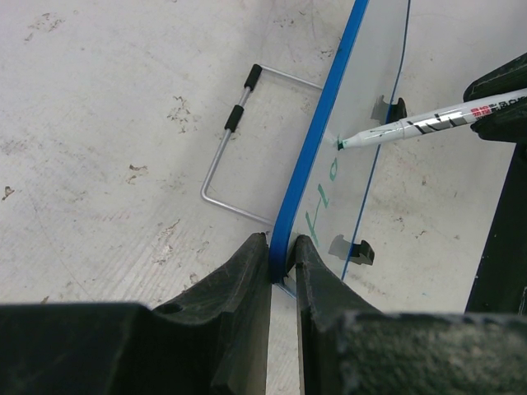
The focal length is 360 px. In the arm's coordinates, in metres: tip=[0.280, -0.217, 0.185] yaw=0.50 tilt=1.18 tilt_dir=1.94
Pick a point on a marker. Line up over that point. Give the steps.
Marker: pixel (461, 114)
Where the gripper would land: (281, 242)
Offset right in the picture ≈ 0.081 m
Offset up in the picture ≈ 0.061 m
Picture right, in the arm's axes = (cos(yaw), sin(yaw)) = (cos(0.50), sin(0.50)) = (0.878, 0.479)
Picture up, in the arm's axes = (-sin(yaw), cos(yaw)) = (-0.479, 0.878)
Move = offset right × picture right + offset up × picture up = 0.081 × (0.878, 0.479) + 0.061 × (-0.479, 0.878) = (0.042, 0.092) m
Goal = tip + move = (0.280, -0.217) + (0.042, 0.092) = (0.322, -0.125) m
Distance to move = √(0.042² + 0.092²) = 0.101 m
Lined up already (within 0.02 m)? 0.101 ≥ 0.02, so no
